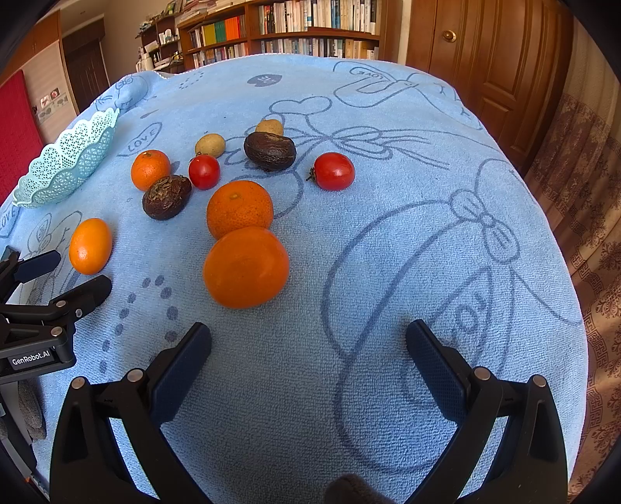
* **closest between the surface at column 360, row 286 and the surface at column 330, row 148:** surface at column 360, row 286
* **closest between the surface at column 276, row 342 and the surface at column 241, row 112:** surface at column 276, row 342
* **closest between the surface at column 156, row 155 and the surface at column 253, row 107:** surface at column 156, row 155
